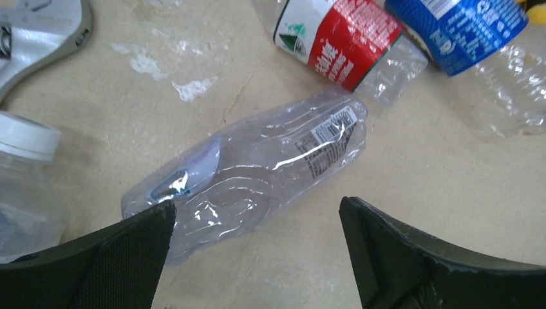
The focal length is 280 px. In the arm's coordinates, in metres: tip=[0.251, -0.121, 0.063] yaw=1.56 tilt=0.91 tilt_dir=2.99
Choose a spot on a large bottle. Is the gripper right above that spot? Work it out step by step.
Large bottle: pixel (486, 45)
Going straight down, the gripper lands at: (253, 194)
Offset right in the image ≈ 0.144 m
Offset up in the image ≈ 0.098 m
Image right, in the arm's axes = (cos(yaw), sin(yaw)) = (cos(1.56), sin(1.56)) = (0.011, 1.000)
Image up, in the arm's axes = (-sin(yaw), cos(yaw)) = (-1.000, 0.011)
Move = offset right × image right + offset up × image up = 0.144 × (0.011, 1.000) + 0.098 × (-1.000, 0.011) = (-0.096, 0.145) m
Goal = tip + move = (0.251, -0.121) + (-0.096, 0.145) = (0.155, 0.024) m
Length of the move = √((-0.096)² + 0.145²) = 0.174 m
Lined up (within 0.02 m)? 0.174 ≥ 0.02, so no
